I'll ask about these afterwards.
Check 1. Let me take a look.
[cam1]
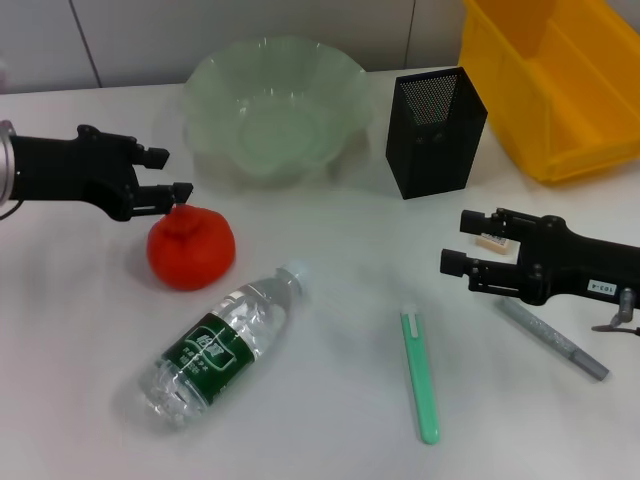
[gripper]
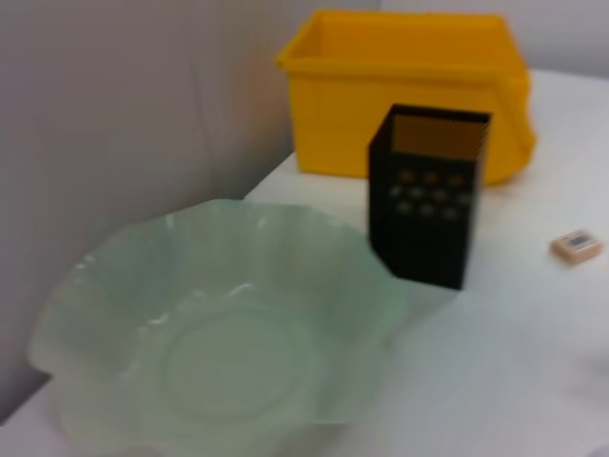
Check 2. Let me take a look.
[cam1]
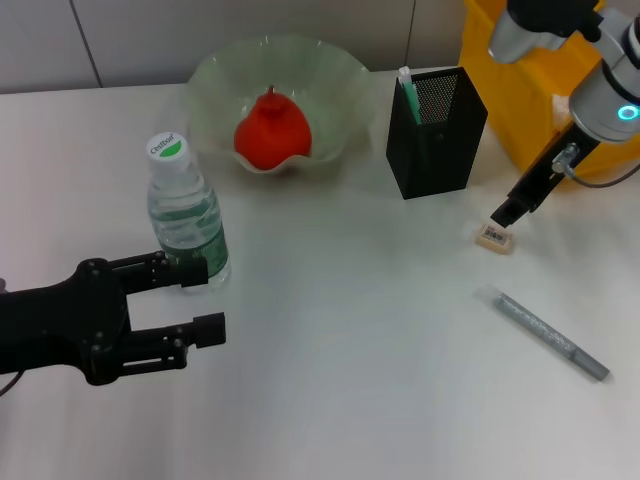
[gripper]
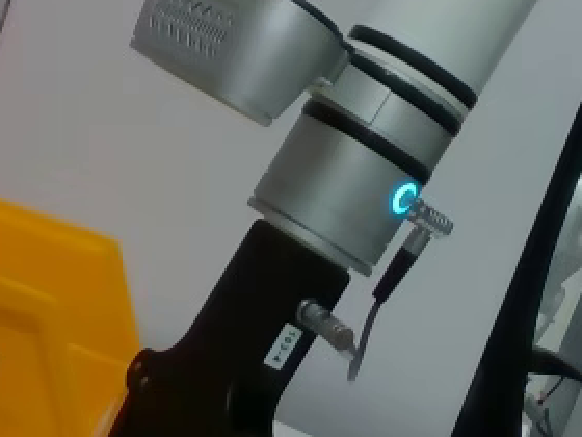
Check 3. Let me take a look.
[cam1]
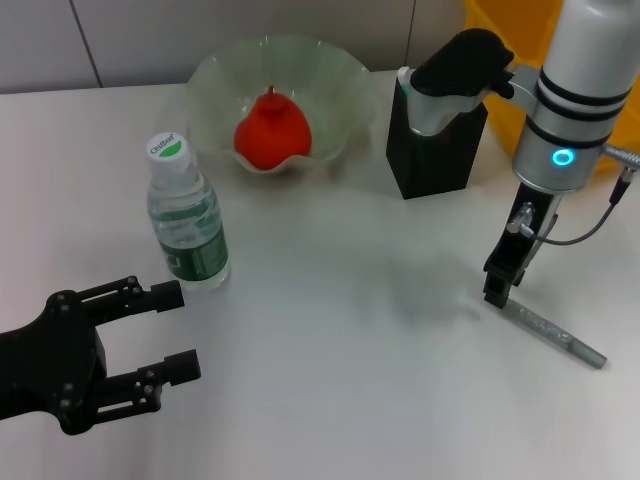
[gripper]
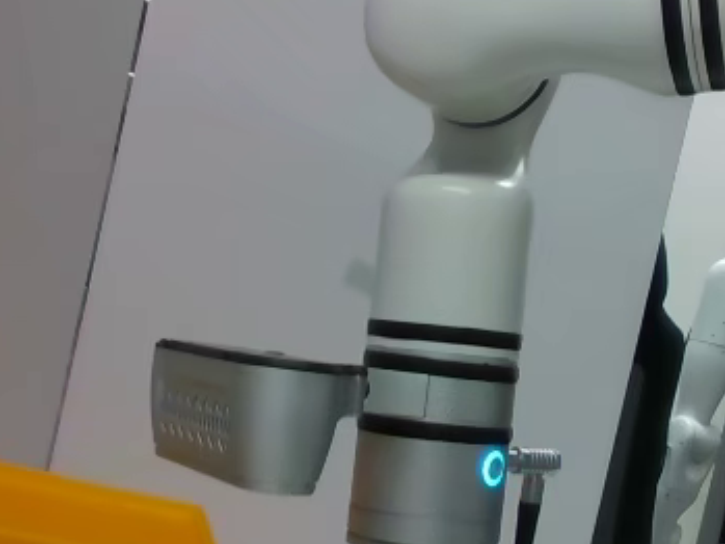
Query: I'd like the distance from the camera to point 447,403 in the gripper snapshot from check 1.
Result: ~34.5 centimetres
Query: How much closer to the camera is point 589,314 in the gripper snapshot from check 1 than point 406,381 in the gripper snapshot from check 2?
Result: 49.8 centimetres
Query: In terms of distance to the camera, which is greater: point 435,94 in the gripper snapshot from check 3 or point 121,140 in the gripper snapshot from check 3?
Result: Point 121,140 in the gripper snapshot from check 3
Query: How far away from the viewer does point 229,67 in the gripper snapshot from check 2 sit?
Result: ~49.1 centimetres
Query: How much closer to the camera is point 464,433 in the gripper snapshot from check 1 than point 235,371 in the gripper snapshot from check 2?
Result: 19.9 centimetres
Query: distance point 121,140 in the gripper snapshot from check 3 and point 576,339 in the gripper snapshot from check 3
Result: ~35.6 centimetres
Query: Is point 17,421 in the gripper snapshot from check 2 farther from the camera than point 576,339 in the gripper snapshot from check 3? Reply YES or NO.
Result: NO
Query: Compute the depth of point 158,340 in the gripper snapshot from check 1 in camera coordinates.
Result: ~39.5 centimetres
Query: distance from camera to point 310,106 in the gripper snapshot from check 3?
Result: ~91.3 centimetres
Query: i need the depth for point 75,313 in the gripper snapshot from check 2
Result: ~67.1 centimetres
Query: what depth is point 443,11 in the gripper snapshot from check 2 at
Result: ~54.2 centimetres
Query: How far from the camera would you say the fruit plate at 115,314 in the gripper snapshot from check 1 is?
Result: ~38.3 centimetres
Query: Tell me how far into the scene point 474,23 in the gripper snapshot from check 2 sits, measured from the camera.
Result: ~54.5 centimetres
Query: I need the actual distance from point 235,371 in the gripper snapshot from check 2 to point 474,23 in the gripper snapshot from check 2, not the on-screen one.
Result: ~18.1 centimetres
